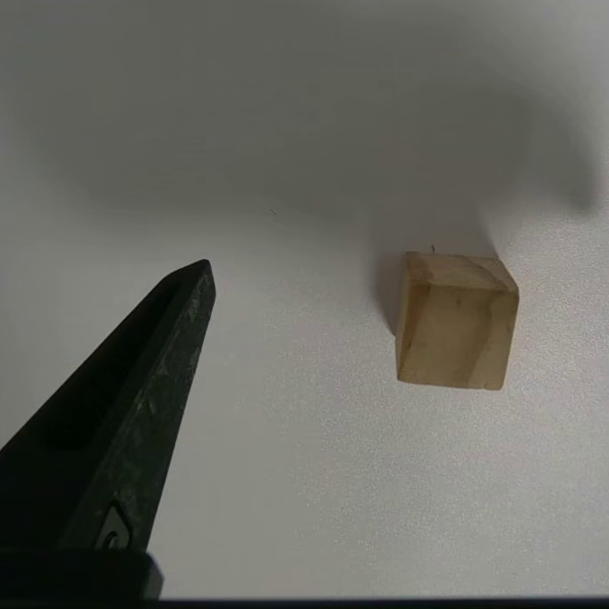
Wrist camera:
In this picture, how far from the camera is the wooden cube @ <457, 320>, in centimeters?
The depth is 13.0 centimeters.
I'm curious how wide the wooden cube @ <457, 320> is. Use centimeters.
I'd say 2.6 centimeters.
